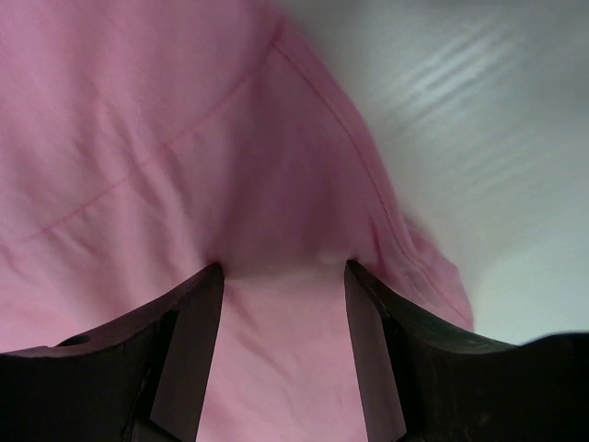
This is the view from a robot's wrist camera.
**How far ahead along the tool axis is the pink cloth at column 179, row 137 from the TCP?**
20 mm

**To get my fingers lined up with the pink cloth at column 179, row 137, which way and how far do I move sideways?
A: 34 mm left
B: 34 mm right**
A

